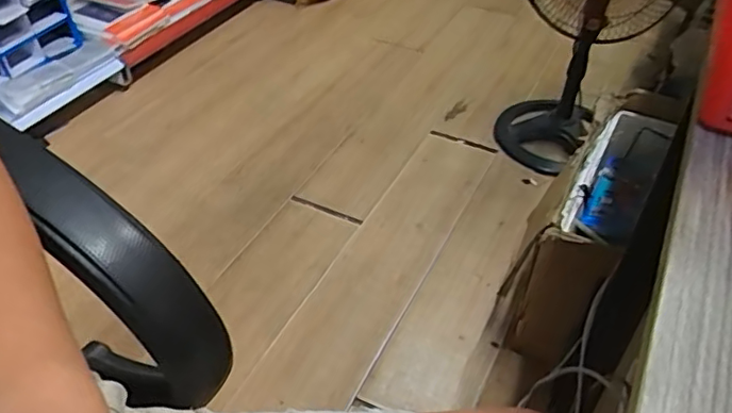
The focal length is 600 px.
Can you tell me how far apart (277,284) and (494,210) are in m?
0.503

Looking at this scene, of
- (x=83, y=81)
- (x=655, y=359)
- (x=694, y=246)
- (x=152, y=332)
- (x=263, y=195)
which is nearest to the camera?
(x=655, y=359)

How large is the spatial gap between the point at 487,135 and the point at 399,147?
0.741 feet

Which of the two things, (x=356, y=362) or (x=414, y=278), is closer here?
(x=356, y=362)

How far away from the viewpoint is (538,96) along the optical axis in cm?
165.8

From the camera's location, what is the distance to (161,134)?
5.260 feet

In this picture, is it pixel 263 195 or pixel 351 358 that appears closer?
pixel 351 358

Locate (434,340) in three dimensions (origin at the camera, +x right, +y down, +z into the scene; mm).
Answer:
(128, 249, 1128)

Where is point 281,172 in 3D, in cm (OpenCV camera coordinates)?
(-20.2, -8.0, 144.1)

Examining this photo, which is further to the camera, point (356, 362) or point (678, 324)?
point (356, 362)

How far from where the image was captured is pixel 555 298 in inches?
38.09

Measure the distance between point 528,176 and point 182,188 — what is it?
2.700 feet

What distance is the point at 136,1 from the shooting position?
1.743m

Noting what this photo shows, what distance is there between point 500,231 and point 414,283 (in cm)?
23.9

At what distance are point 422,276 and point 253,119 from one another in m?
0.842

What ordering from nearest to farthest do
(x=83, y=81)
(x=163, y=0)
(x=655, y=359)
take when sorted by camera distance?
(x=655, y=359) → (x=83, y=81) → (x=163, y=0)

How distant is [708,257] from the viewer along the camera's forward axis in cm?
28.6

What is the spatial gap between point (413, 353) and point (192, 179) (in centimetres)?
71.5

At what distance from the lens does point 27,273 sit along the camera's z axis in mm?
272

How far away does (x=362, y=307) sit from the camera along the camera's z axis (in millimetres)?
1145

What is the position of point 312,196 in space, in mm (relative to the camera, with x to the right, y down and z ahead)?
(-124, -23, 1393)

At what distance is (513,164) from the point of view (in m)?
1.475

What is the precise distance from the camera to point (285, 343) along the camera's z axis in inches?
42.95
